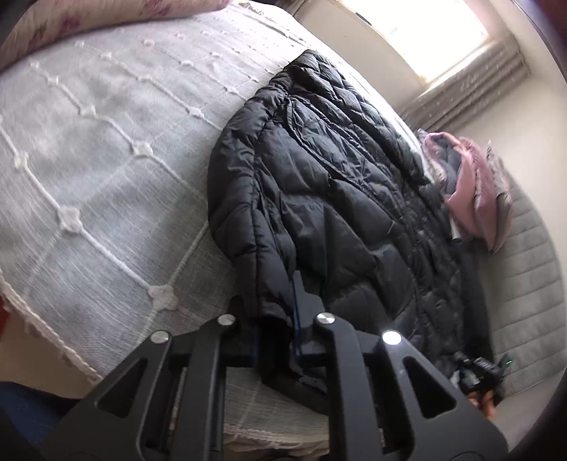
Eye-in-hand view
The 3D distance between the surface at 102,256 and the surface at 407,281 comes to 255 mm.
Between the surface at 432,101 and the surface at 257,325, the nearer to the camera turns out to be the surface at 257,325.
Of the pair the surface at 398,109 and the surface at 102,256, the one farther out is the surface at 398,109.
The real-world distance between the surface at 432,101 and the surface at 141,204 is approximately 2666 mm.
Taking depth into account, the surface at 409,316 and the surface at 398,109 are 2566 mm apart.
The estimated depth of the surface at 409,316 from the camera is 174 mm.
From the viewpoint of this photo, the surface at 407,281 is 189 mm away.
The camera sees the surface at 141,204 at a depth of 117 mm.
